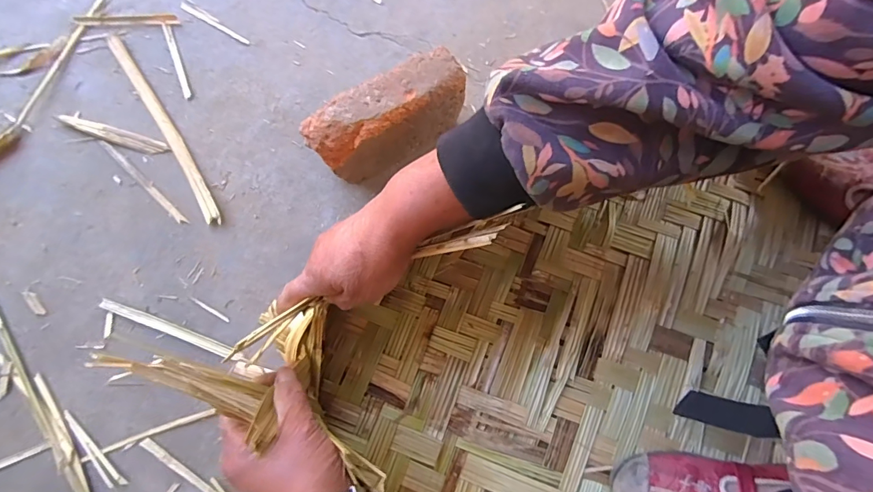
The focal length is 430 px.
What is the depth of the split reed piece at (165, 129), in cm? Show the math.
Edge pixels: (113, 35), (219, 224)
Actual size ~ 25.0 cm
Apparent size = sqrt((219 - 113)**2 + (224 - 35)**2) = 217 px
Distance from the camera = focal length * actual size / apparent size = 430 * 25.0 / 217 = 49.5 cm
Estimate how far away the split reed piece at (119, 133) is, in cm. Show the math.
Edge pixels: (56, 116), (168, 151)
Actual size ~ 13.6 cm
Apparent size = sqrt((168 - 56)**2 + (151 - 116)**2) = 117 px
Distance from the camera = focal length * actual size / apparent size = 430 * 13.6 / 117 = 50.0 cm
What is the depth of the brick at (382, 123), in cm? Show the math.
Edge pixels: (317, 153), (466, 74)
Actual size ~ 17.6 cm
Apparent size = sqrt((466 - 317)**2 + (153 - 74)**2) = 169 px
Distance from the camera = focal length * actual size / apparent size = 430 * 17.6 / 169 = 44.8 cm
